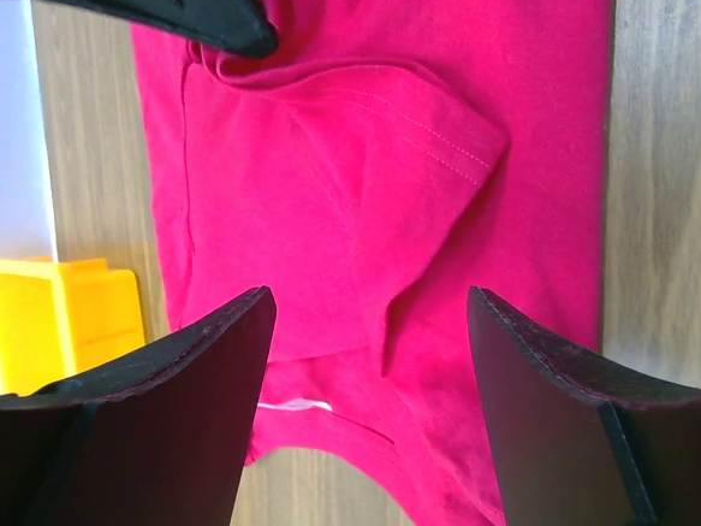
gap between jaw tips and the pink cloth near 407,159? 0.061 m from the fingertips.
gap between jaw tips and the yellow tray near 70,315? 0.308 m from the fingertips.
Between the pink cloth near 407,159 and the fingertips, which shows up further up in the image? The pink cloth near 407,159 is further up in the image.
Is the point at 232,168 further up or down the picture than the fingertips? In the picture, the point at 232,168 appears further up.
